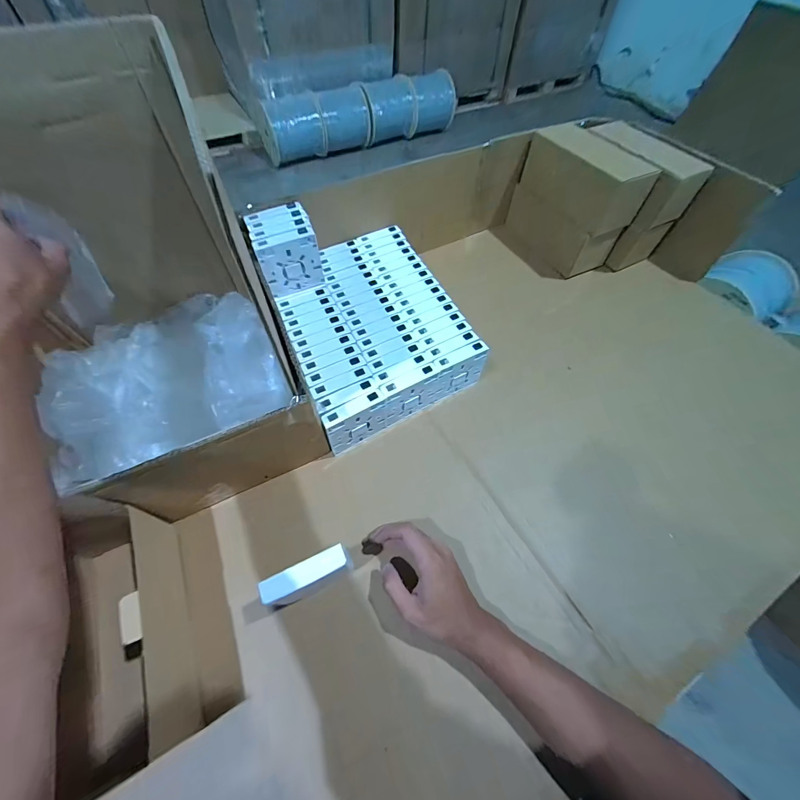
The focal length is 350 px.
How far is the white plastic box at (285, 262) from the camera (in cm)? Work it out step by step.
Edge pixels: (261, 272), (320, 256)
True span ≈ 9.2 cm
Span in pixels = √((320 − 261)² + (272 − 256)²) = 61 px
Distance from the camera = focal length × true span ÷ span in pixels = 350 × 9.2 ÷ 61 = 52.8 cm
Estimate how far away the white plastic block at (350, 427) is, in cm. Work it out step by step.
Edge pixels: (326, 436), (386, 406)
True span ≈ 9.3 cm
Span in pixels = √((386 − 326)² + (436 − 406)²) = 67 px
Distance from the camera = focal length × true span ÷ span in pixels = 350 × 9.3 ÷ 67 = 48.6 cm
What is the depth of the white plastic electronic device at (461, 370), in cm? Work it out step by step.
Edge pixels: (437, 398), (489, 352)
True span ≈ 10.6 cm
Span in pixels = √((489 − 437)² + (398 − 352)²) = 69 px
Distance from the camera = focal length × true span ÷ span in pixels = 350 × 10.6 ÷ 69 = 53.8 cm
